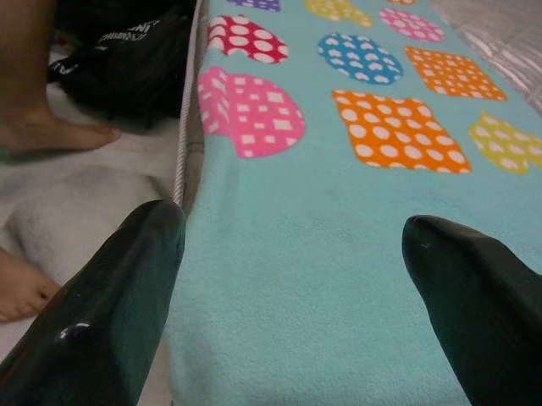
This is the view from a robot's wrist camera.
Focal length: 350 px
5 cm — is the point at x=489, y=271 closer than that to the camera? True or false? False
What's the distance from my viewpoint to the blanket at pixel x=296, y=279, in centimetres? 24.5 cm
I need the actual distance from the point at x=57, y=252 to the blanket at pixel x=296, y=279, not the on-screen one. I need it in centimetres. 61.9 cm
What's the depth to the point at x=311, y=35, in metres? 0.531 m
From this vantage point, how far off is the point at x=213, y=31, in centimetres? 45.7 cm
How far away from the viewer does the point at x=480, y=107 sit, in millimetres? 497 mm
